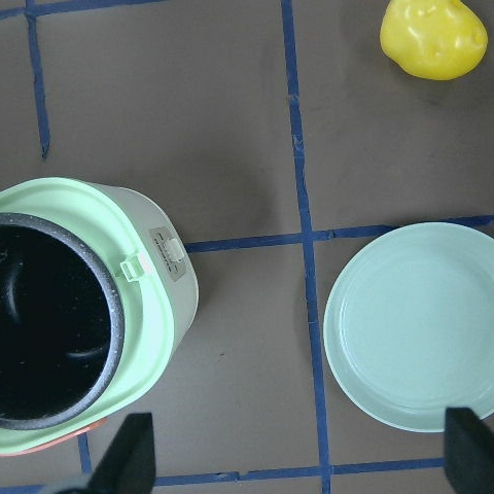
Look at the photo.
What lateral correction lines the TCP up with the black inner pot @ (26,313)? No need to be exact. 0.21 metres left
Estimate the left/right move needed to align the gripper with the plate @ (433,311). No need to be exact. 0.15 metres right
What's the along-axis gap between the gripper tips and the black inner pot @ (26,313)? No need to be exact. 0.25 metres
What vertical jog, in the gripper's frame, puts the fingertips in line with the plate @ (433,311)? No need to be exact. 0.03 metres down
